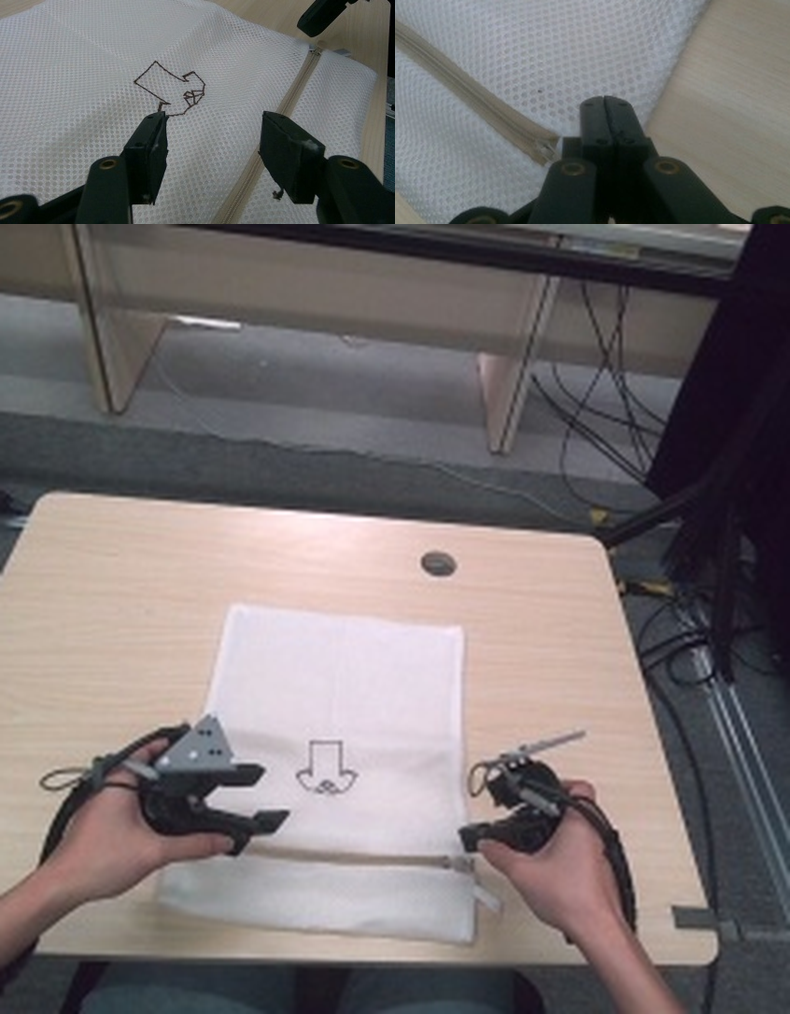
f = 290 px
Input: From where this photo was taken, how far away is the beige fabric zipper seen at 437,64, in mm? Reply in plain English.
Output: Roughly 150 mm.
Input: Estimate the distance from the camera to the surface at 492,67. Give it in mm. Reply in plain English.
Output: Roughly 144 mm from the viewpoint.
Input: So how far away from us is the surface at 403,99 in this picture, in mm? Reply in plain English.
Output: It's roughly 152 mm from the lens.
